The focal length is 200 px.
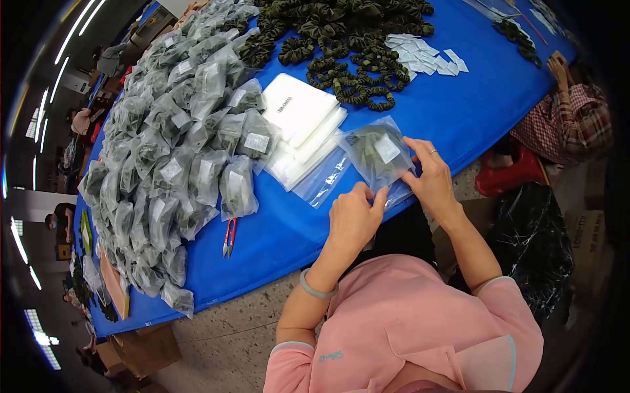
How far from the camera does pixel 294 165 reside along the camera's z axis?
1.279 ft

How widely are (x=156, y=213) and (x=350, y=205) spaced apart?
0.418 m

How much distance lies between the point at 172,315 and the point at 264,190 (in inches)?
22.51

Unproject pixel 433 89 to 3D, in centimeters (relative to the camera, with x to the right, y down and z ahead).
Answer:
(27.3, -24.9, 34.6)

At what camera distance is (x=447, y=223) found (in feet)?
0.894

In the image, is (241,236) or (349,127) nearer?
(349,127)

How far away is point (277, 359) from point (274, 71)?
606 millimetres

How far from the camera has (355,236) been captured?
0.282 meters

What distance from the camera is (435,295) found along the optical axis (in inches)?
8.24

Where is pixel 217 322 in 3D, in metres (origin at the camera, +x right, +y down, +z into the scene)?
(-0.798, 1.020, 1.295)

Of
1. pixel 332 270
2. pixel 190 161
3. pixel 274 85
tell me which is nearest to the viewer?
pixel 332 270

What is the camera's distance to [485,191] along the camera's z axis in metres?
0.860

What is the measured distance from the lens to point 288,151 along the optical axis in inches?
15.77

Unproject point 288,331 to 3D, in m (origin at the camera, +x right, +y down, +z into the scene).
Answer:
(-0.044, 0.236, 0.301)

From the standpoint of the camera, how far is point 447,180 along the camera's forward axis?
10.50 inches

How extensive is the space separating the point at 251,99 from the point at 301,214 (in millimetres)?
278

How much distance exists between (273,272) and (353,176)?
0.255 meters

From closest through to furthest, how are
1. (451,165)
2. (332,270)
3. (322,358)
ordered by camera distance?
(322,358) < (332,270) < (451,165)

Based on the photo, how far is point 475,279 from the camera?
0.264 meters

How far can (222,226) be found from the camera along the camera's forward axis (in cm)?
41.6

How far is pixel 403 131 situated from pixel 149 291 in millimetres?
811

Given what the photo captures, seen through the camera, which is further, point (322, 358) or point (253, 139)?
point (253, 139)
